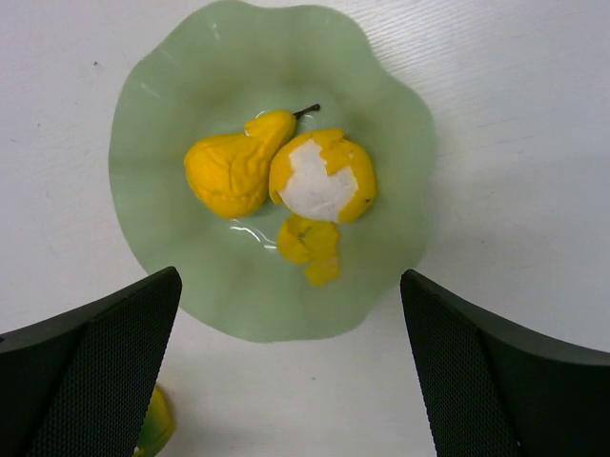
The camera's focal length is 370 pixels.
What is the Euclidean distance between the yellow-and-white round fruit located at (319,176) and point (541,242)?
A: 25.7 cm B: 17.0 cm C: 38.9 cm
B
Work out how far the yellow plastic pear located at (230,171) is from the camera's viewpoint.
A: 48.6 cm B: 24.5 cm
B
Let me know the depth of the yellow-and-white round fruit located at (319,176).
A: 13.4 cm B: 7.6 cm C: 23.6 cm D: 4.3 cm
C
